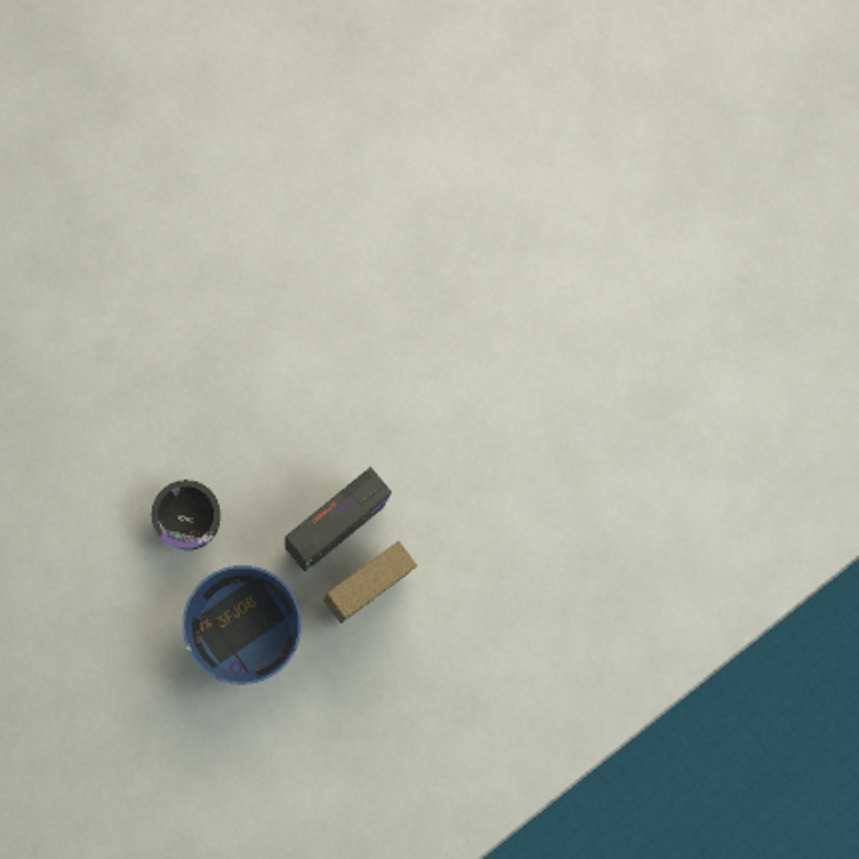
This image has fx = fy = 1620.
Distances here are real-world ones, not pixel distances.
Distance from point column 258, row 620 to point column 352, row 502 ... 11 centimetres
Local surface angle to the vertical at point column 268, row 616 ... 90°
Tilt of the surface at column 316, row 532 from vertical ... 90°
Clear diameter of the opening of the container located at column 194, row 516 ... 3 centimetres
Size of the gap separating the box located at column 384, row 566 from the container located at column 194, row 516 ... 8 centimetres
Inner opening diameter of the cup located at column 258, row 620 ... 6 centimetres
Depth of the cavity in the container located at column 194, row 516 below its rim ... 3 centimetres
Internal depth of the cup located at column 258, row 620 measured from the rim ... 5 centimetres
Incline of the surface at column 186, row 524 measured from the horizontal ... 0°
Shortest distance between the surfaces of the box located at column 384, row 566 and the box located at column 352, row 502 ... 2 centimetres
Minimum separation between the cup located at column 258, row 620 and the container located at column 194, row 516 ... 2 centimetres
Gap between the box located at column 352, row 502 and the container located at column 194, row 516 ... 4 centimetres
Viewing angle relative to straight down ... 10°
